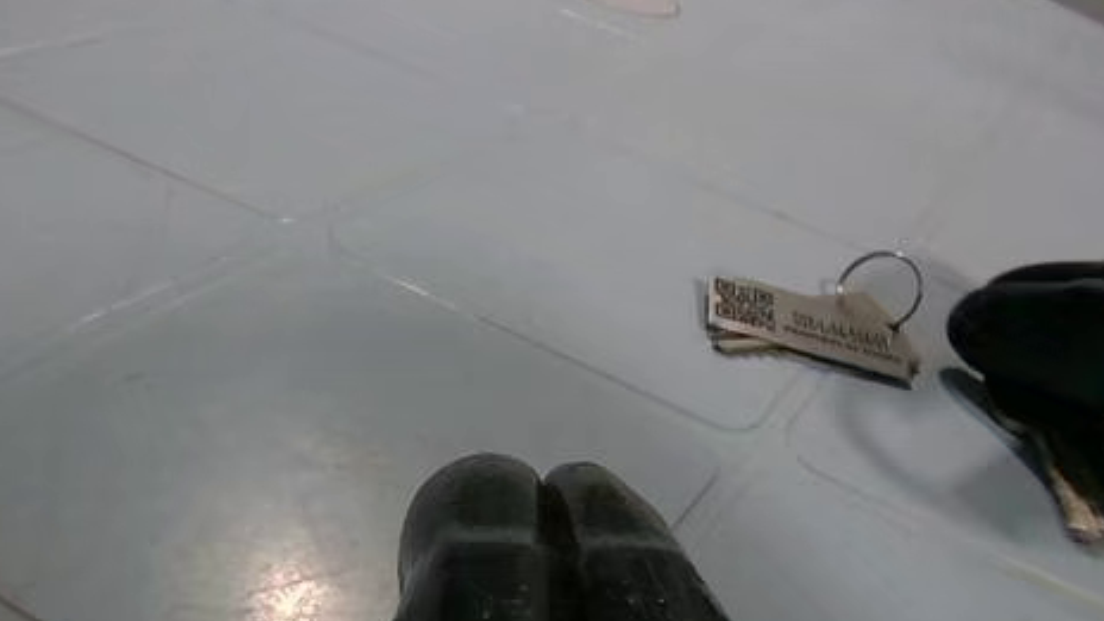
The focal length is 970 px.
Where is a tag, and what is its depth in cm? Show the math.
Position in the image: (848, 331)
Edge pixels: (710, 291), (910, 345)
Size in the image = sqrt((910 - 710)**2 + (345 - 291)**2) = 207 px
Real size ~ 5.0 cm
Distance from the camera = focal length * real size / size in the image = 970 * 5.0 / 207 = 23.4 cm
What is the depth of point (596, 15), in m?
0.392
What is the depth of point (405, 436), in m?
0.173
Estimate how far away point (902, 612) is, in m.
0.166
